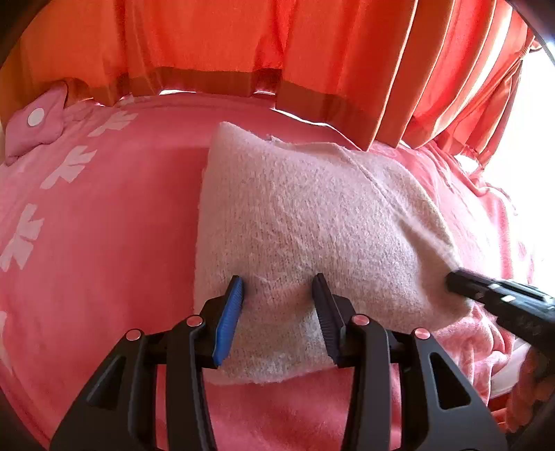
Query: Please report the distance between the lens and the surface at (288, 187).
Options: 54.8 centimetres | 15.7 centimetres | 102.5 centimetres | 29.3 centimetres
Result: 15.7 centimetres
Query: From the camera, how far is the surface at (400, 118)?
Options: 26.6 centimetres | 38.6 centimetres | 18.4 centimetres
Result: 38.6 centimetres
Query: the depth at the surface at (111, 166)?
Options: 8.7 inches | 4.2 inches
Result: 8.7 inches
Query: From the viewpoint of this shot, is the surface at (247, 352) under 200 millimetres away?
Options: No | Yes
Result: Yes
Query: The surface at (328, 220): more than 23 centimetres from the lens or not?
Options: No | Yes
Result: No
